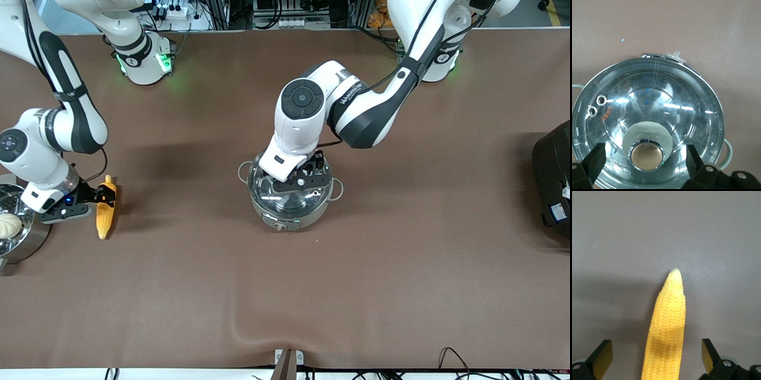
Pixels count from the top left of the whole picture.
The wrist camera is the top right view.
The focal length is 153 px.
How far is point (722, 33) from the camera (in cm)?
34.5
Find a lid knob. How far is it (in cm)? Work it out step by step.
Position in the image: (645, 154)
Endpoints: (636, 146), (657, 167)
Size in the image = sqrt((657 - 636)^2 + (167 - 146)^2) = 30 px
Real size: about 3.7 cm
Depth = focal length * real size / size in the image = 153 * 3.7 / 30 = 18.9 cm
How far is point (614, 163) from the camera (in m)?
0.258
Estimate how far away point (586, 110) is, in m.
0.230
